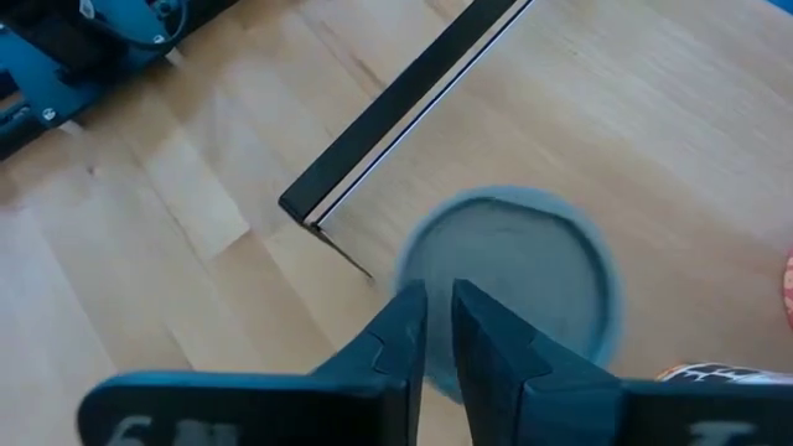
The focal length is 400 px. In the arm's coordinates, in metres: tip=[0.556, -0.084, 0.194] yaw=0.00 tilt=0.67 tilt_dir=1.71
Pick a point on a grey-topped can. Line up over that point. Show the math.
Grey-topped can: pixel (521, 273)
Where the gripper would land: (443, 335)
Offset right in the image ≈ 0.024 m
Offset up in the image ≈ 0.008 m
Image right, in the arm's axes = (cos(yaw), sin(yaw)) = (cos(0.00), sin(0.00)) = (1.000, 0.000)
Image up, in the arm's axes = (-sin(yaw), cos(yaw)) = (0.000, 1.000)
Move = offset right * image right + offset up * image up = 0.024 * (1.000, 0.000) + 0.008 * (0.000, 1.000) = (0.024, 0.008) m
Goal = tip + move = (0.556, -0.084) + (0.024, 0.008) = (0.580, -0.076) m
Distance to move = sqrt(0.024^2 + 0.008^2) = 0.025 m
Already lined up (within 0.02 m)? 0.025 >= 0.02, so no
